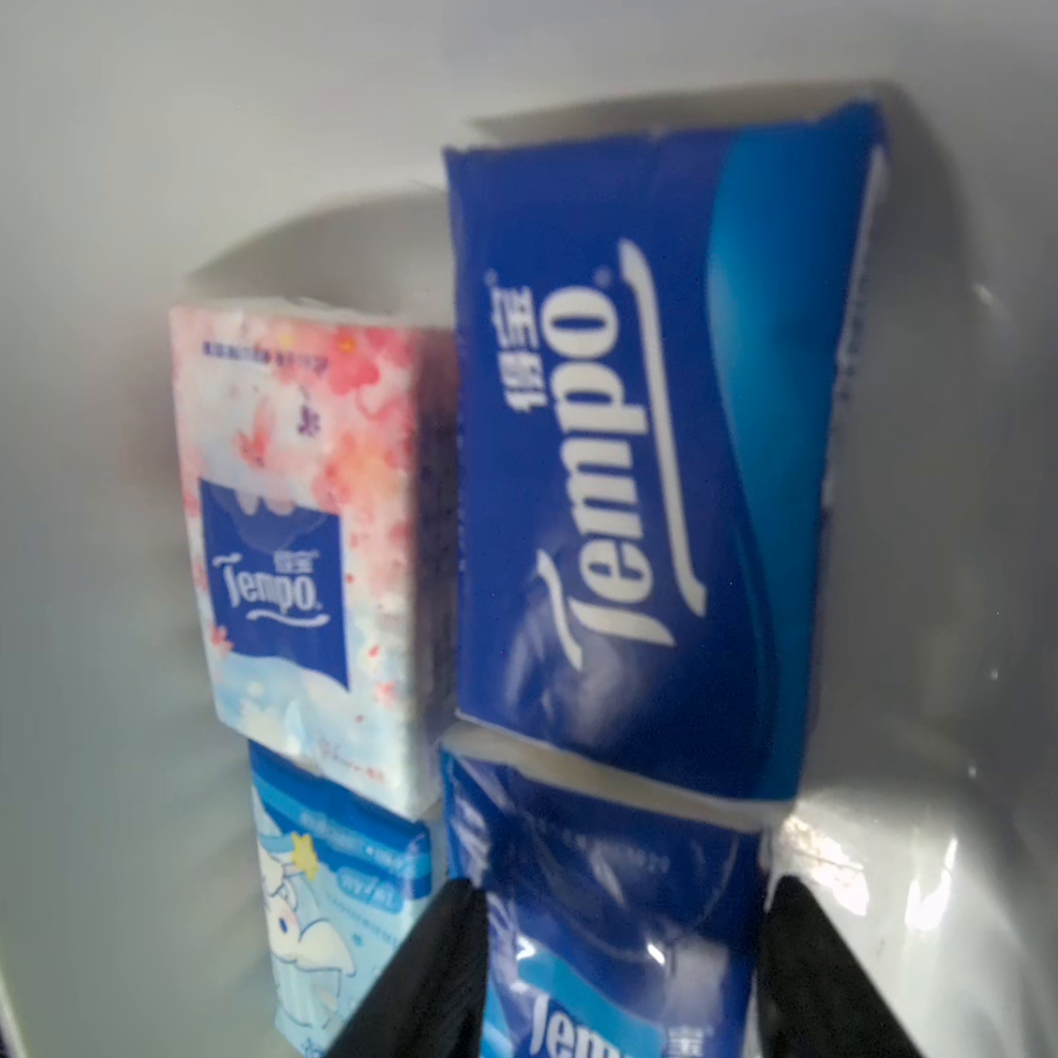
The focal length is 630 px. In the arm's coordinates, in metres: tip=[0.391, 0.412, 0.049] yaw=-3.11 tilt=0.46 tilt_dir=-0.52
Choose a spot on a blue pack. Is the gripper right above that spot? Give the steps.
Blue pack: pixel (619, 985)
Going straight down, the gripper lands at: (617, 901)
Error right in the image ≈ 0.003 m
Error up in the image ≈ -0.008 m
Image right, in the arm's axes = (cos(yaw), sin(yaw)) = (cos(-3.11), sin(-3.11)) = (-1.000, -0.032)
Image up, in the arm's axes = (-sin(yaw), cos(yaw)) = (0.032, -1.000)
Move = error right * image right + error up * image up = 0.003 * (-1.000, -0.032) + (-0.008) * (0.032, -1.000) = (-0.003, 0.008) m
Target = tip + move = (0.391, 0.412) + (-0.003, 0.008) = (0.388, 0.420) m
Length of the move = sqrt((-0.003)^2 + 0.008^2) = 0.009 m
Lined up (within 0.02 m)? 0.009 < 0.02, so yes
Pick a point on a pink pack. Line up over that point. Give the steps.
Pink pack: pixel (308, 548)
Going straight down, the gripper lands at: (617, 901)
Error right in the image ≈ -0.047 m
Error up in the image ≈ 0.049 m
Image right, in the arm's axes = (cos(yaw), sin(yaw)) = (cos(-3.11), sin(-3.11)) = (-1.000, -0.032)
Image up, in the arm's axes = (-sin(yaw), cos(yaw)) = (0.032, -1.000)
Move = error right * image right + error up * image up = -0.047 * (-1.000, -0.032) + 0.049 * (0.032, -1.000) = (0.049, -0.047) m
Target = tip + move = (0.391, 0.412) + (0.049, -0.047) = (0.440, 0.365) m
Length of the move = sqrt(0.049^2 + (-0.047)^2) = 0.068 m
Lined up before moving (within 0.02 m)? 0.068 >= 0.02, so no
